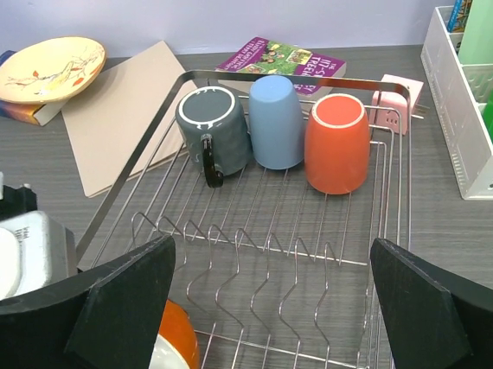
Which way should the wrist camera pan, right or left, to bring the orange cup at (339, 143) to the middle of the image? Right.
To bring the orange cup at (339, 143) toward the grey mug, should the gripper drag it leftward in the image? Yes.
